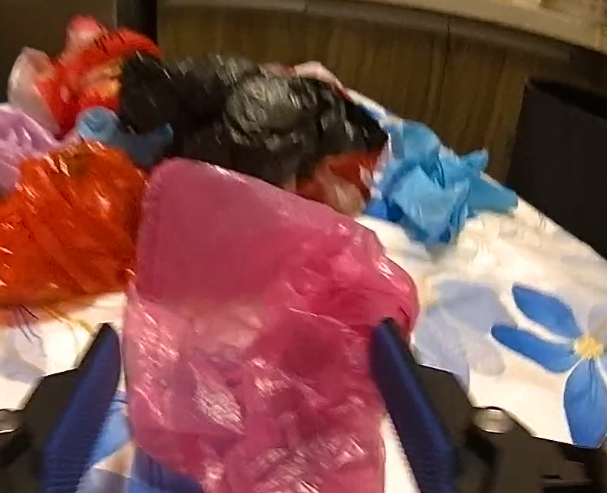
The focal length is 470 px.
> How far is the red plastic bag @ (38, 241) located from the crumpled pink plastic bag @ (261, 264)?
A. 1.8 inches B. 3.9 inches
B. 3.9 inches
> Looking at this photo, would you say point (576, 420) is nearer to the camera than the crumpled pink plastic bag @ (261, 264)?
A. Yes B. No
B. No
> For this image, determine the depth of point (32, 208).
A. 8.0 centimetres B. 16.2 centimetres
B. 16.2 centimetres
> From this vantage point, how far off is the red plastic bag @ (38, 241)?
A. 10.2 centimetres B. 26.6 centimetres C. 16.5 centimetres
C. 16.5 centimetres
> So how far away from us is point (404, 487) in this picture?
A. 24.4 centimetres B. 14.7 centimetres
B. 14.7 centimetres
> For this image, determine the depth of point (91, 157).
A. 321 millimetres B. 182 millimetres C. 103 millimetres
B. 182 millimetres
